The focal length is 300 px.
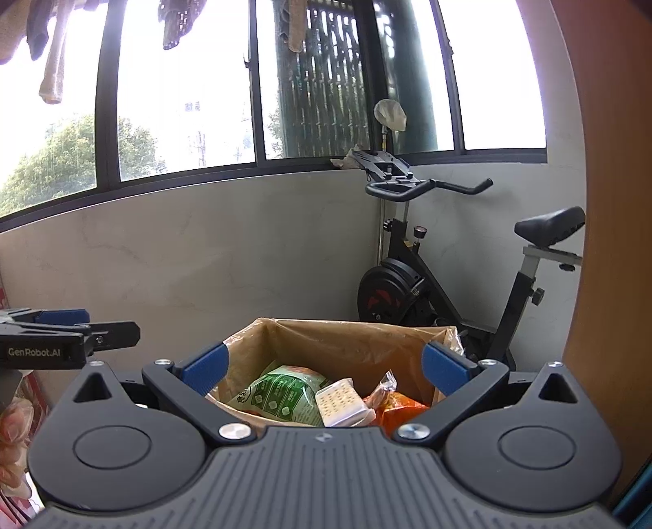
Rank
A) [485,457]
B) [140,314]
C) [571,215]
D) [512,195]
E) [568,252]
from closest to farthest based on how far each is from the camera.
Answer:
[485,457] < [571,215] < [568,252] < [512,195] < [140,314]

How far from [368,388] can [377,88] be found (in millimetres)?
1788

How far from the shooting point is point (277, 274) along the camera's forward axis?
139.5cm

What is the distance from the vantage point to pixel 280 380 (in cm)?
38.3

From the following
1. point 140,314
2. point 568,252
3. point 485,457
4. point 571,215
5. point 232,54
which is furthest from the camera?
point 232,54

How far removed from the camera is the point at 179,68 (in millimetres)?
1109

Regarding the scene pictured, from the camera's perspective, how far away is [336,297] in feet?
5.186

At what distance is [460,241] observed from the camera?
127.8 cm

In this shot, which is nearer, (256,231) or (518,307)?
(518,307)

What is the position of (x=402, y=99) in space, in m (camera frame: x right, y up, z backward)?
(0.461, 1.008, -1.560)

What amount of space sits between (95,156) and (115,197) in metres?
0.236

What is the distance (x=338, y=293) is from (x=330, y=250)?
0.235 meters

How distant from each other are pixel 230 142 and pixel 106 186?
0.630 meters

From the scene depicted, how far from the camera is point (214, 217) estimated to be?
1.208m

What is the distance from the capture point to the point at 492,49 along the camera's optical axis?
3.181 feet

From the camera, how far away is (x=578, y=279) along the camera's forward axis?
796 millimetres

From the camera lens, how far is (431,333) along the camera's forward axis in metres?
0.375

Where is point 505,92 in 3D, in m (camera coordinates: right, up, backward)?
(0.807, 0.792, -1.012)

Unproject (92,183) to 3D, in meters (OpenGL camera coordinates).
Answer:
(-1.036, 0.387, -1.027)

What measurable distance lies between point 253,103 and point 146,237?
2.711 ft

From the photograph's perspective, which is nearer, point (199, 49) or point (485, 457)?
point (485, 457)

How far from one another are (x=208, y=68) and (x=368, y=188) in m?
1.027
